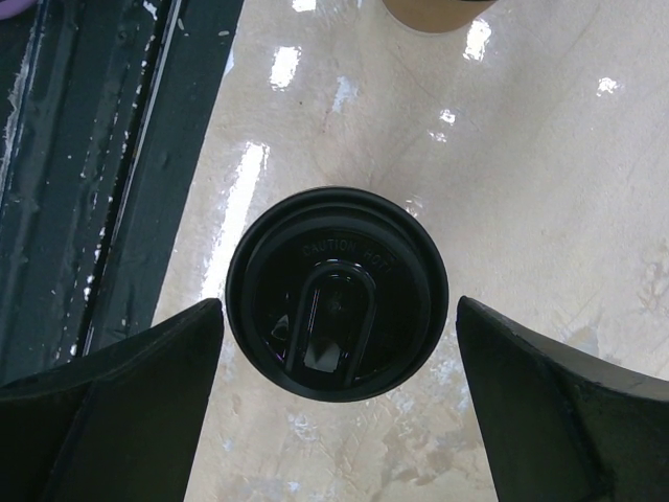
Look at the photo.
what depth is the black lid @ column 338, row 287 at Close to 0.153 m.
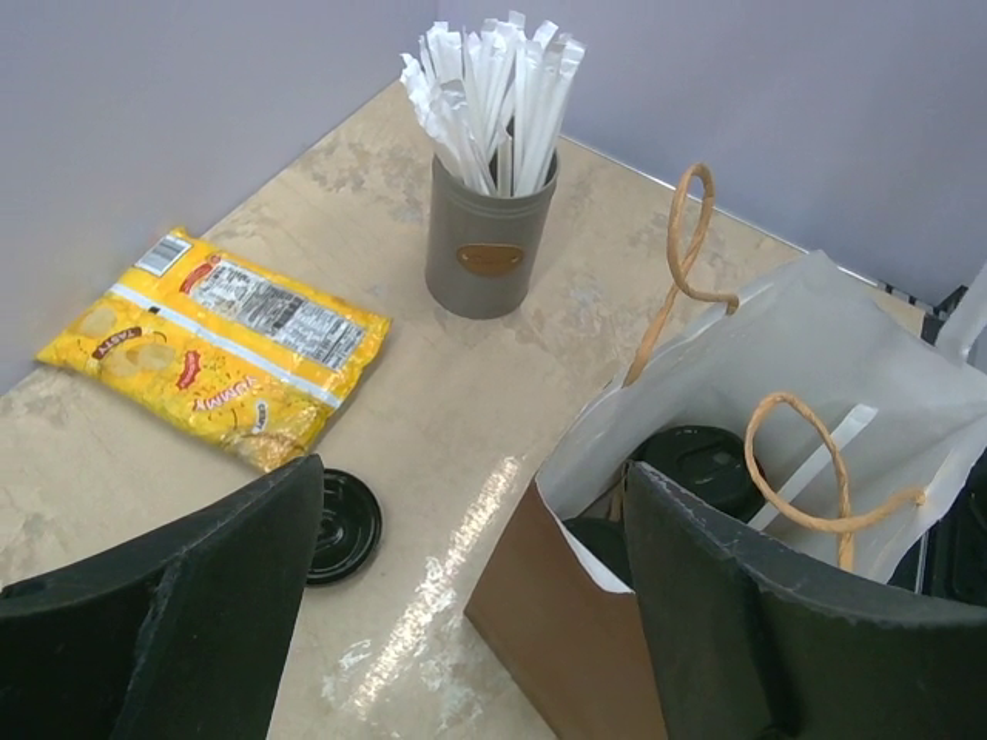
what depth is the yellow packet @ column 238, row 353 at Close to 0.500 m.
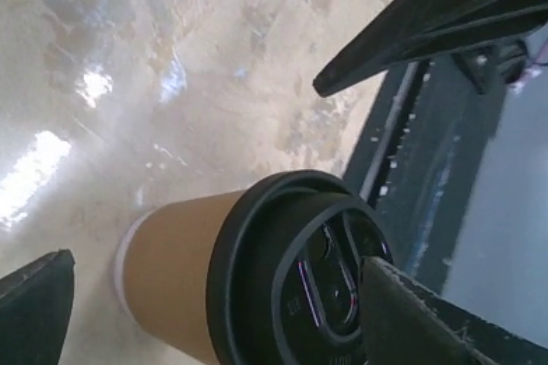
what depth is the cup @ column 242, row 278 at Close to 0.177 m.
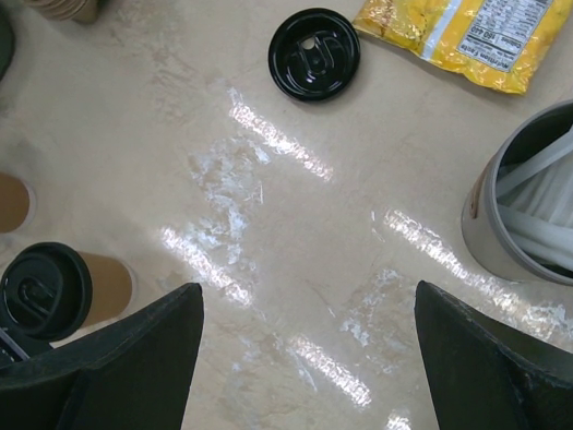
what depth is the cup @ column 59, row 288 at Close to 0.356 m.
